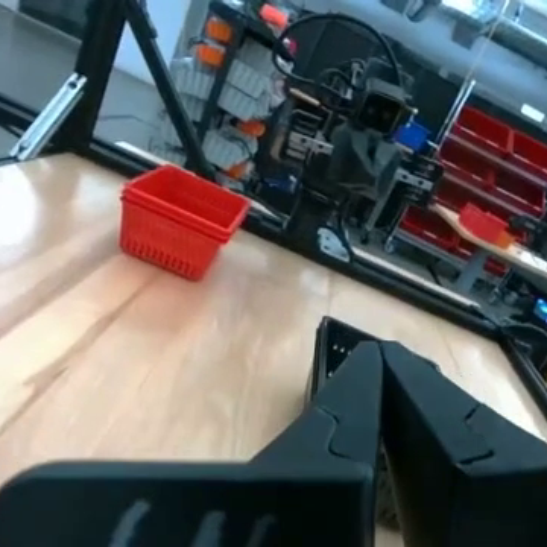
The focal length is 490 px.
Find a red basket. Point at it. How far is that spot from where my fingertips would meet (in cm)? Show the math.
Where the fingertips would meet: at (377, 361), depth: about 10.9 cm
Red basket: at (183, 215), depth: about 47.2 cm
Forward = object depth - fingertip depth = 47.2 - 10.9 = 36.3 cm
Right of the fingertips: about -15.1 cm
Down from the fingertips: about -7.8 cm
Total distance = sqrt(forward^2 + right^2 + down^2) = sqrt(36.3^2 + (-15.1)^2 + (-7.8)^2) = 40.1 cm
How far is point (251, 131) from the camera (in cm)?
266.6
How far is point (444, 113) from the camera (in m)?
4.311
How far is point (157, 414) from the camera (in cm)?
32.3
